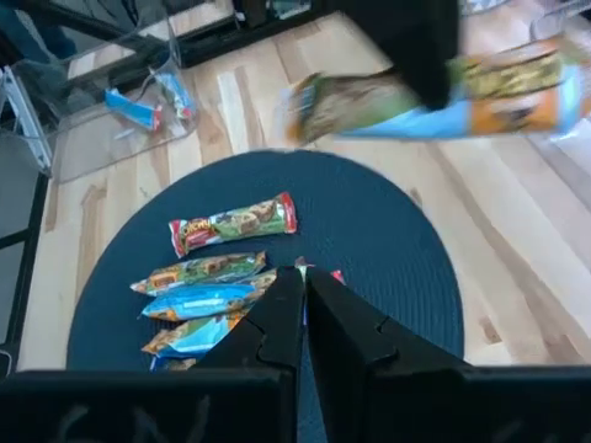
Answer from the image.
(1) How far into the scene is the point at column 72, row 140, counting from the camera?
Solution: 22.8 inches.
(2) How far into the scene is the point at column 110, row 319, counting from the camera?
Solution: 15.7 inches.
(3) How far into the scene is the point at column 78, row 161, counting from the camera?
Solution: 21.8 inches.
